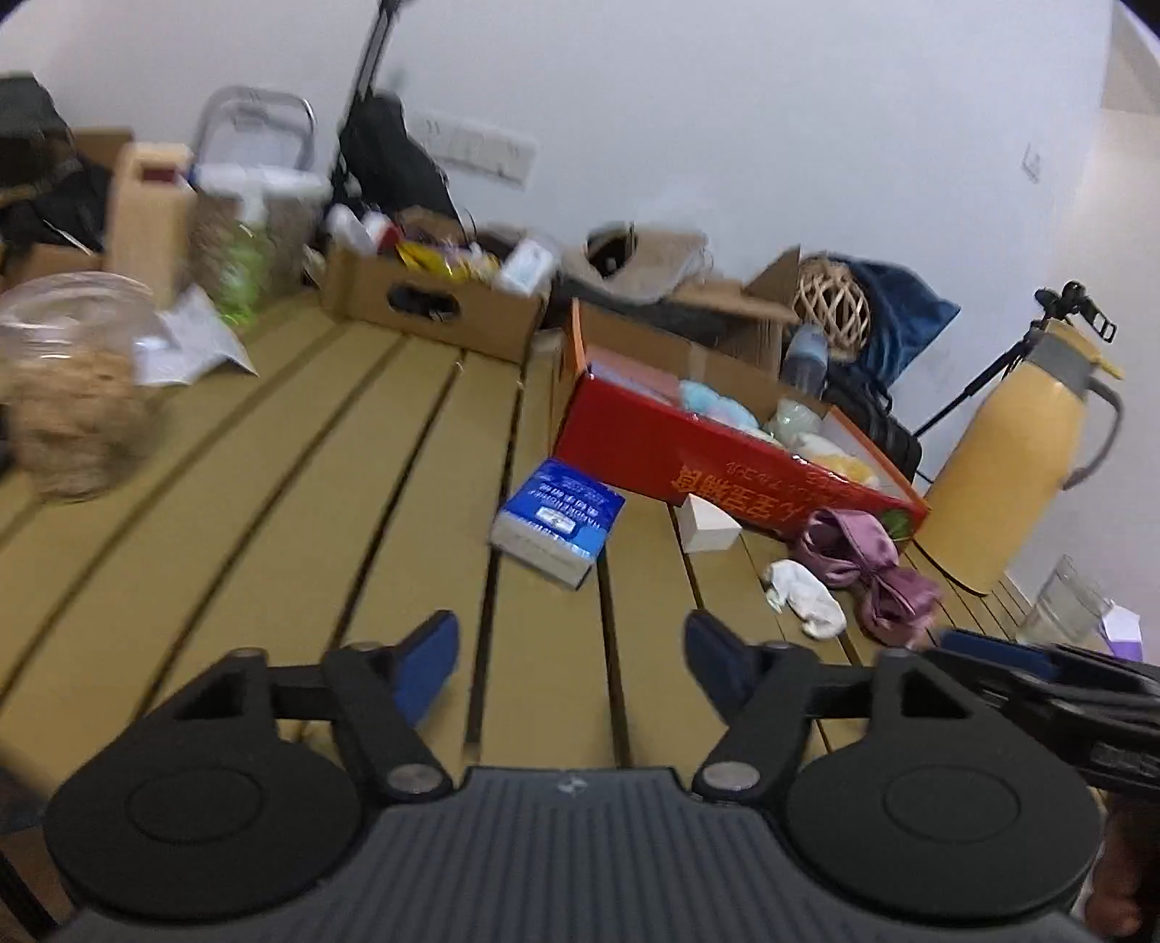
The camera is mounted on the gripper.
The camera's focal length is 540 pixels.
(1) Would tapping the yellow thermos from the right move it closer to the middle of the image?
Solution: Yes.
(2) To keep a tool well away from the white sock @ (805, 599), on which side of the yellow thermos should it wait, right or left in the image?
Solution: Right.
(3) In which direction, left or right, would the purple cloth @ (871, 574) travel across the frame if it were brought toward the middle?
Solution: Left.
